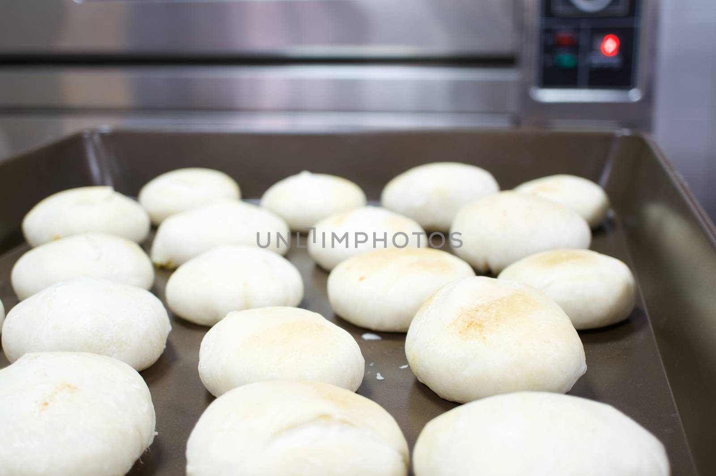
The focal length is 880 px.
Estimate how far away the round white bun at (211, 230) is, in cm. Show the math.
Endpoints: (151, 245), (288, 227)
Actual size: about 7.5 cm
Apparent size = sqrt((288 - 151)^2 + (245 - 227)^2) = 138 px
Distance from the camera = focal length * actual size / apparent size = 880 * 7.5 / 138 = 47.8 cm
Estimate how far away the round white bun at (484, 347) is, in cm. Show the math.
Endpoints: (405, 341), (582, 342)
Actual size: about 6.7 cm
Apparent size = sqrt((582 - 405)^2 + (342 - 341)^2) = 177 px
Distance from the camera = focal length * actual size / apparent size = 880 * 6.7 / 177 = 33.3 cm
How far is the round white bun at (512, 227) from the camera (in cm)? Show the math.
Endpoints: (454, 252), (582, 216)
Actual size: about 6.8 cm
Apparent size = sqrt((582 - 454)^2 + (252 - 216)^2) = 133 px
Distance from the camera = focal length * actual size / apparent size = 880 * 6.8 / 133 = 45.0 cm
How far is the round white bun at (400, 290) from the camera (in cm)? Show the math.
Endpoints: (328, 275), (474, 274)
Actual size: about 6.6 cm
Apparent size = sqrt((474 - 328)^2 + (275 - 274)^2) = 146 px
Distance from the camera = focal length * actual size / apparent size = 880 * 6.6 / 146 = 39.8 cm
